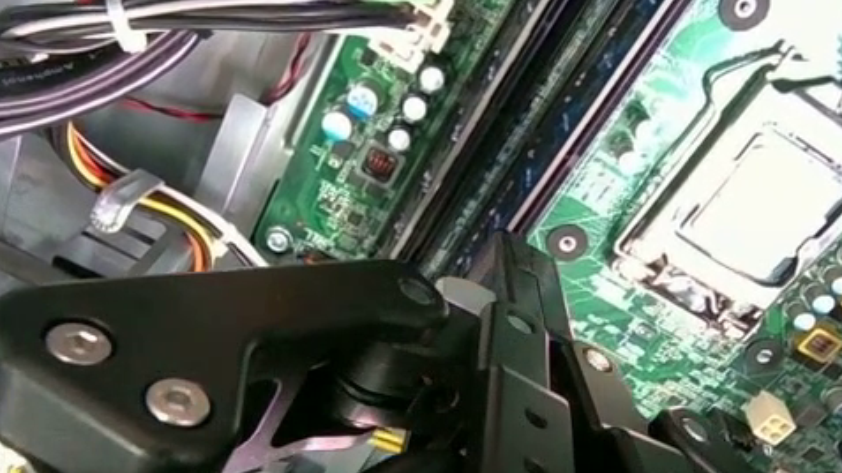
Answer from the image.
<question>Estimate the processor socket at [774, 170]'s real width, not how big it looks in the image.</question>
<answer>Approx. 5.2 centimetres.</answer>
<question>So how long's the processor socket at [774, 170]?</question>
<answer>Approx. 7.3 centimetres.</answer>
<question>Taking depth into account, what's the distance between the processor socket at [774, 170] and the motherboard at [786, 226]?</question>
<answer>Approx. 1.8 centimetres.</answer>
